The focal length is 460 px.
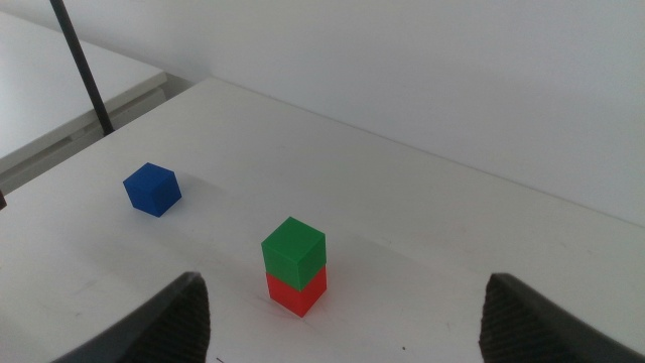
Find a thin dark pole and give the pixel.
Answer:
(83, 67)

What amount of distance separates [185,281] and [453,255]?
537 mm

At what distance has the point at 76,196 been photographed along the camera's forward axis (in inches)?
27.63

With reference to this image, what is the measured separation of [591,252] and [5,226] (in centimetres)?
81.6

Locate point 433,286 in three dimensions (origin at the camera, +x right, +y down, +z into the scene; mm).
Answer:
(137, 131, 564)

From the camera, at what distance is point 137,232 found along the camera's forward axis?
638mm

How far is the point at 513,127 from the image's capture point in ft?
2.141

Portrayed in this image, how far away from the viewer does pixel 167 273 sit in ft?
1.929

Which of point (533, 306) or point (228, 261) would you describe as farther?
point (228, 261)

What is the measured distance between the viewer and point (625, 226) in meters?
0.633

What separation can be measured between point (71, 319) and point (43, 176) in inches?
11.80

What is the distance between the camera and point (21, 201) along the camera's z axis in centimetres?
70.1

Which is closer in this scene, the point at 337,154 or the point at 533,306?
the point at 533,306

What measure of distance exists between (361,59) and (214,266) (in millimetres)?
395

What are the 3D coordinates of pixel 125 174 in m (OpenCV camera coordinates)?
(-0.314, -0.009, 0.728)

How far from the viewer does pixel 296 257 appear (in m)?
0.471

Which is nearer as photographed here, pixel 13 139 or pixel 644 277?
pixel 644 277

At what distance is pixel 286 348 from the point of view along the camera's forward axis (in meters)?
0.509
